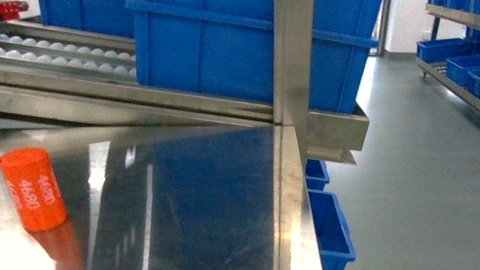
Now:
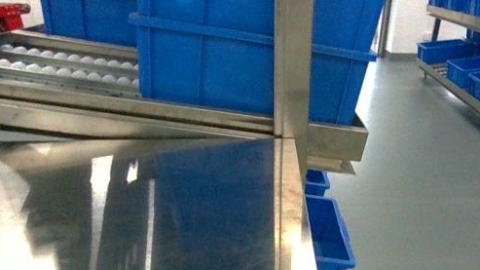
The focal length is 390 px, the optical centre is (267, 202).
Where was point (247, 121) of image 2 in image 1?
[246, 109]
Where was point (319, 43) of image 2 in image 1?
[320, 29]
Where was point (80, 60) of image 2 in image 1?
[76, 51]
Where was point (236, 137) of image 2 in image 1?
[234, 125]
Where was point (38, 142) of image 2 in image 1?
[33, 129]
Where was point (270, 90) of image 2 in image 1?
[269, 77]
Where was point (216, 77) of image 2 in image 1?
[215, 64]
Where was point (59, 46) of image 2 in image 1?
[56, 36]
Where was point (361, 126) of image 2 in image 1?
[362, 114]
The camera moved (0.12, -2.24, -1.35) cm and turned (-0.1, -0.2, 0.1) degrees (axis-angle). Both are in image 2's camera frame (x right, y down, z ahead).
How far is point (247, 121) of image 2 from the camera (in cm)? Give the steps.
In image 1: (246, 109)
Lens distortion: small
With the camera's turn undone = (246, 109) rotated by (0.1, 0.2, -0.1) degrees = (247, 108)
Parallax in y = 108 - 121 = -13 px
Pixels from centre = 108 - 202 = -94 px
Depth = (focal length * move down - pixels from centre * move ahead) / parallax = (390 * (-2.24) - (-94) * (-1.35)) / (-13) = (-873.6 - 126.9) / (-13) = -1000.5 / (-13) = 77.0 cm
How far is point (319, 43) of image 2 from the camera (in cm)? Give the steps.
In image 1: (320, 29)
Lens distortion: small
With the camera's turn undone = (320, 29) rotated by (0.1, 0.2, -0.1) degrees = (321, 28)
Parallax in y = 28 - 43 = -15 px
Pixels from centre = 28 - 202 = -174 px
Depth = (focal length * move down - pixels from centre * move ahead) / parallax = (390 * (-2.24) - (-174) * (-1.35)) / (-15) = (-873.6 - 234.9) / (-15) = -1108.5 / (-15) = 73.9 cm
